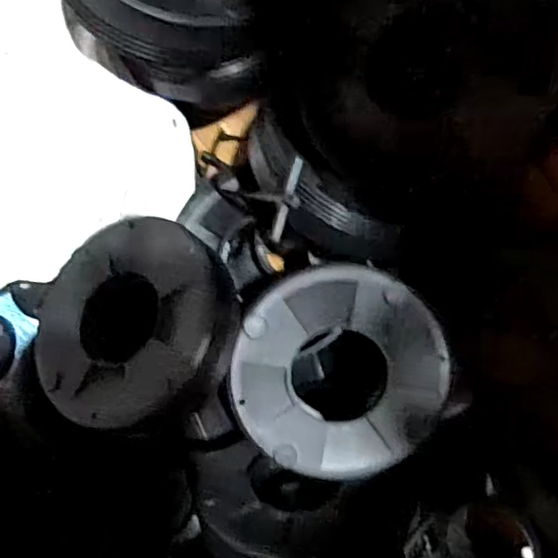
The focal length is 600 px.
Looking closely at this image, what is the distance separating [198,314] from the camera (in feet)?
1.281

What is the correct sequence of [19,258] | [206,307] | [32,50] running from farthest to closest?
[19,258] > [32,50] > [206,307]

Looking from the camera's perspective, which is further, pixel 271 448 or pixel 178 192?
pixel 178 192

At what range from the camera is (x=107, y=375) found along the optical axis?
395mm

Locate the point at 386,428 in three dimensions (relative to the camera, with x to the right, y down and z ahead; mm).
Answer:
(75, 106, 429)

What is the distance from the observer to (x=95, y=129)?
47.8 centimetres

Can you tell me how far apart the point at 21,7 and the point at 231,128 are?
19.0 cm

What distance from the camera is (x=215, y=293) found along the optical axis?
402mm

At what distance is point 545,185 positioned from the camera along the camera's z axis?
480 mm

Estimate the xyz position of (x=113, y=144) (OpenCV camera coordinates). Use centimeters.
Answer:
(-13.4, -10.7, 48.5)

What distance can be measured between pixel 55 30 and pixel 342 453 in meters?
0.380

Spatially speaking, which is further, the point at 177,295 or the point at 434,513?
the point at 434,513

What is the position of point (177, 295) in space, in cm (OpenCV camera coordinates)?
(-6.8, 1.1, 39.8)

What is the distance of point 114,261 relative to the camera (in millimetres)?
426

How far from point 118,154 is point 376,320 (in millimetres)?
243

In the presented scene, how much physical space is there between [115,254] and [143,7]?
0.527ft

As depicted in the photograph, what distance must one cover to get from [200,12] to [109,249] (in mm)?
169

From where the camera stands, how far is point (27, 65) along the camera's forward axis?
445 mm

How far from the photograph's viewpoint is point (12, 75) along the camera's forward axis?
44.1 centimetres

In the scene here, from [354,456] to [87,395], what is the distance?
19.3 cm

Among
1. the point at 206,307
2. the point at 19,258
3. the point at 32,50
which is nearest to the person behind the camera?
the point at 206,307

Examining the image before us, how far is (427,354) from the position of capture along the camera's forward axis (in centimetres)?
42.2

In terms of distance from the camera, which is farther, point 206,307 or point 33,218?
point 33,218
